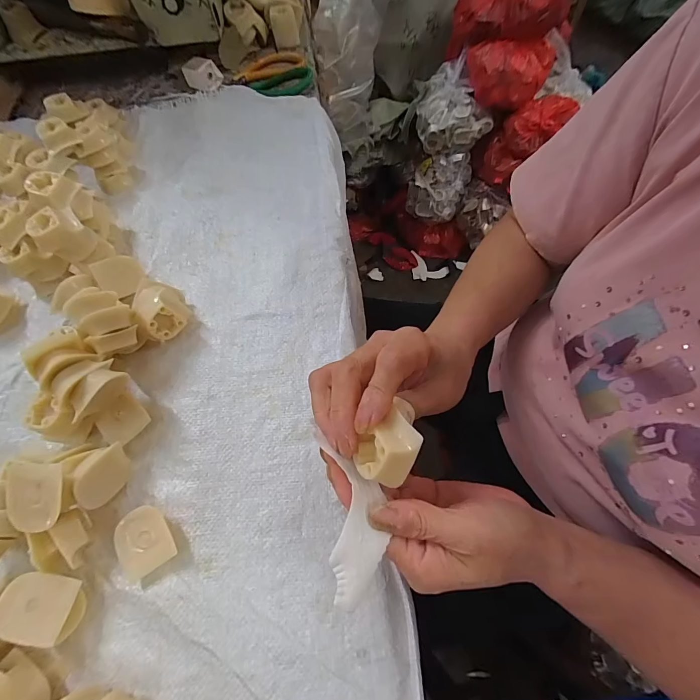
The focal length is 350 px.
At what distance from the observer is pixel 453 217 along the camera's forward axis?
1.192m

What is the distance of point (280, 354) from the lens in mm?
351

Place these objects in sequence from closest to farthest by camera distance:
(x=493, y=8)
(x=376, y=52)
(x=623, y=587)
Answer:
(x=623, y=587)
(x=493, y=8)
(x=376, y=52)

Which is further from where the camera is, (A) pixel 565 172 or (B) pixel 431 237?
(B) pixel 431 237

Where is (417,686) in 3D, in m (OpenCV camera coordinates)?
(0.047, 0.236, 0.249)

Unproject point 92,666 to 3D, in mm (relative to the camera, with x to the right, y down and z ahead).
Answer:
(-187, 230, 259)

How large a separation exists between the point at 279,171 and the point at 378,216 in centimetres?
89.3

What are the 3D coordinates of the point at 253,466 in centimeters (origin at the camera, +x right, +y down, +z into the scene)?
(-8.4, 10.1, 30.9)

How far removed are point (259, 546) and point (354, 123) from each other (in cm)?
111.0

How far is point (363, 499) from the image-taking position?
198 mm

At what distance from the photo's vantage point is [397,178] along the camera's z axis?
1233 mm

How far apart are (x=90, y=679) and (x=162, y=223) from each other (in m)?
0.422

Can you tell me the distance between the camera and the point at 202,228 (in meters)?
0.417

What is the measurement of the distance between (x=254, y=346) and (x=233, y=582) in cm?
20.1

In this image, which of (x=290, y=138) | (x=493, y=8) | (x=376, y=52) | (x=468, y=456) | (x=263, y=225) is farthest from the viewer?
(x=376, y=52)

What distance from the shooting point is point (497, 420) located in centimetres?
37.8

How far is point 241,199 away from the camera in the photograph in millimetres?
433

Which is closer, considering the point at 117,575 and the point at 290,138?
the point at 117,575

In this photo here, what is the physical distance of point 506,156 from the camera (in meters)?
1.051

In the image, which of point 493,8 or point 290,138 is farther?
point 493,8

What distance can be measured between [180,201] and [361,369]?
361 millimetres

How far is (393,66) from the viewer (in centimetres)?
113.8

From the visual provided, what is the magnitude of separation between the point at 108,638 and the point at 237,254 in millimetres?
356
